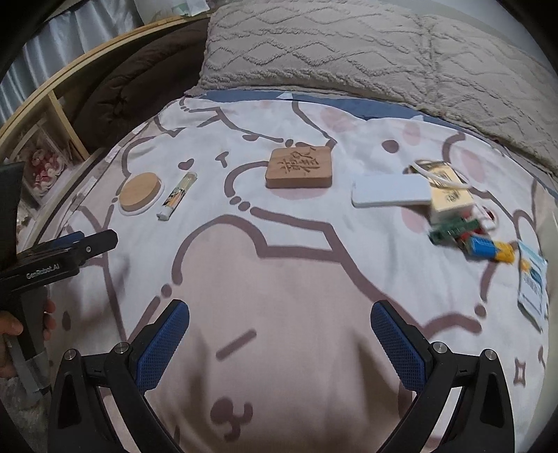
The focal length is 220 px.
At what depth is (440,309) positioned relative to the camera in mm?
127

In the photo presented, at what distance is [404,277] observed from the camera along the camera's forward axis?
149 mm

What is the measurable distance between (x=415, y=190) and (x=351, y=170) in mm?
85

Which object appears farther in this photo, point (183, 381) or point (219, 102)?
point (219, 102)

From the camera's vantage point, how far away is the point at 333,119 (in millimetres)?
294

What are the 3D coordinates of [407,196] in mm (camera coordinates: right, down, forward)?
(121, -41, 177)

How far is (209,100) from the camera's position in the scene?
0.374 metres

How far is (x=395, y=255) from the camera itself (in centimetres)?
16.1

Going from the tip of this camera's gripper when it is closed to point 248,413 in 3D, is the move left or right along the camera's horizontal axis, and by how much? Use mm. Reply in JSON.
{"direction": "left", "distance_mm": 24}

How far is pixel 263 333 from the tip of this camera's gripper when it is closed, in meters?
0.038

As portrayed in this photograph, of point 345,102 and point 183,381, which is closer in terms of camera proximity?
point 183,381

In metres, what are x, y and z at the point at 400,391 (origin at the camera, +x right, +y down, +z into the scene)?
(0.081, 0.103, 0.102)

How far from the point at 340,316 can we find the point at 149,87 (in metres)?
0.647

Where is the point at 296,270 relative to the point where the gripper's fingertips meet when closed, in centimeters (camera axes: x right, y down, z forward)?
(1.2, -1.2, 4.4)

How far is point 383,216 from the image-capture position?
186 millimetres

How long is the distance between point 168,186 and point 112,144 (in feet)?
1.140

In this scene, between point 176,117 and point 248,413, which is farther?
point 176,117

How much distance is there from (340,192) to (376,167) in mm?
67

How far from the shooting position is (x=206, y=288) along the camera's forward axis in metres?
0.172

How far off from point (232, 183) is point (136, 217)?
0.448 feet

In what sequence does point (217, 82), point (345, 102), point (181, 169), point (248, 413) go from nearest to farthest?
point (248, 413) < point (181, 169) < point (345, 102) < point (217, 82)

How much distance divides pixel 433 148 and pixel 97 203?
51.2 cm

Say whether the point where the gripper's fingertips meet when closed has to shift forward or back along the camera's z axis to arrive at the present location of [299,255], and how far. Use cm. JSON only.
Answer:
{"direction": "forward", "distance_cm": 5.2}

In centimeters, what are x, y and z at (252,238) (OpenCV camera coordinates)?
(-2.6, -0.2, 19.7)

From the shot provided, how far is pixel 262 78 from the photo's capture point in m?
0.439

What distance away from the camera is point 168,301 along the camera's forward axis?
0.166 meters

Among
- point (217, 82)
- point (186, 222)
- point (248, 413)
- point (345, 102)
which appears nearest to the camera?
point (248, 413)
